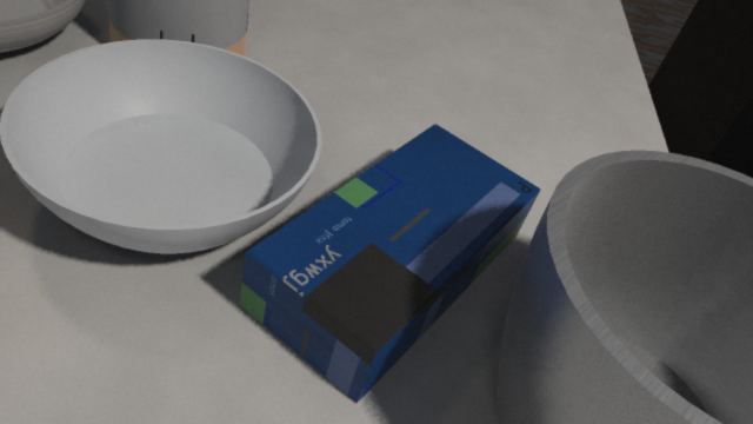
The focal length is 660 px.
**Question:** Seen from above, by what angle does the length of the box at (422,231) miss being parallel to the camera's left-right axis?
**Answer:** 52°

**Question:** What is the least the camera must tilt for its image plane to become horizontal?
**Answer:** 48°

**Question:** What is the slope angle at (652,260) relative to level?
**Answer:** 81°

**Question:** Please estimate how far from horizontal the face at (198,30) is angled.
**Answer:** 90°

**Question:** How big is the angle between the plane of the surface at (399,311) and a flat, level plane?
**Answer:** 0°

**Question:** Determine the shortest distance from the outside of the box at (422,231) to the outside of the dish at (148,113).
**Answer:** 6mm

